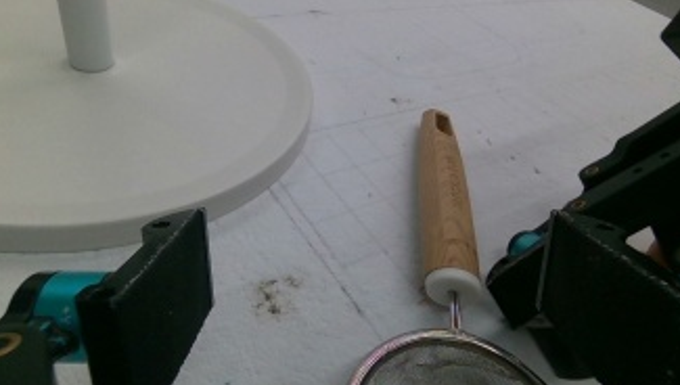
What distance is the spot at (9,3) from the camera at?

23.9 cm.

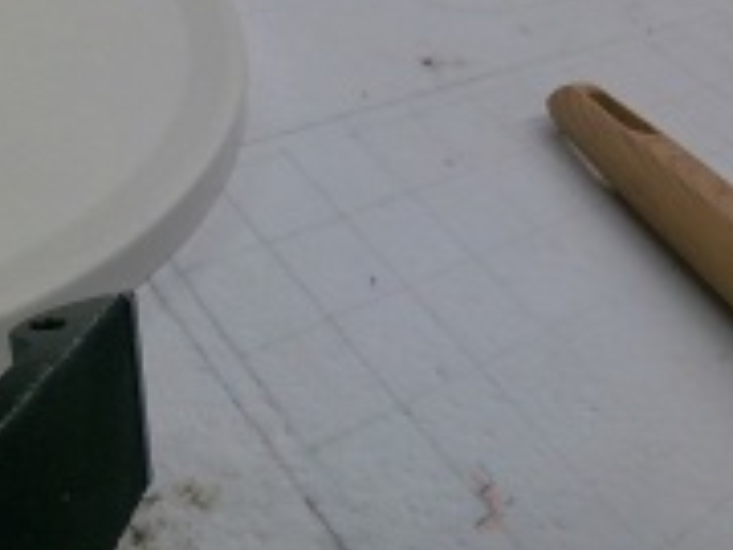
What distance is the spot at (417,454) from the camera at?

15.7 cm.

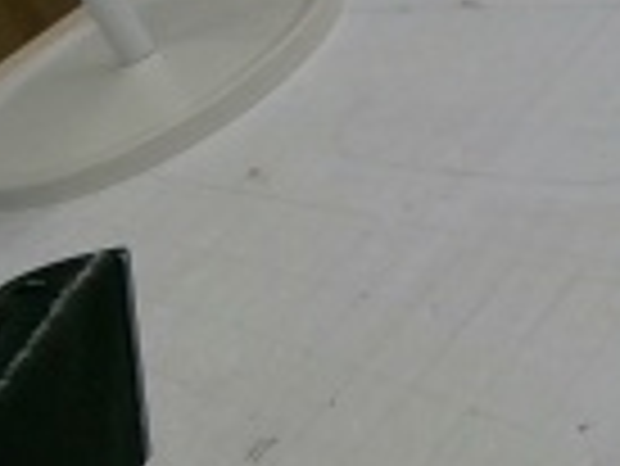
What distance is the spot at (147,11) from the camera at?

56.1 cm.

